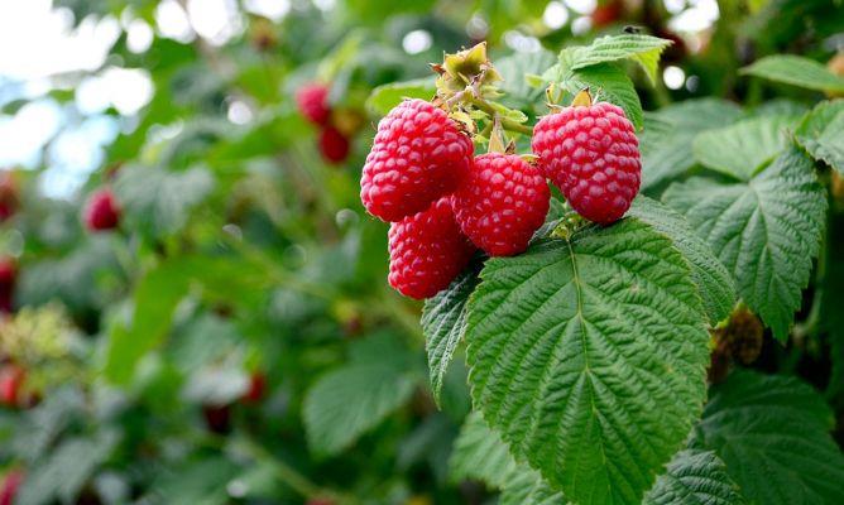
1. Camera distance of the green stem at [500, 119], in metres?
0.233 m
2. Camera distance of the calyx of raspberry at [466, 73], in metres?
0.233 m
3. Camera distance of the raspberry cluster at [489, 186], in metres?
0.217 m
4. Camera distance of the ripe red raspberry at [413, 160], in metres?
0.216 m
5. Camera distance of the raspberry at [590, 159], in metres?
0.214 m
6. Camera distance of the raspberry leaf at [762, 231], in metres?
0.245 m
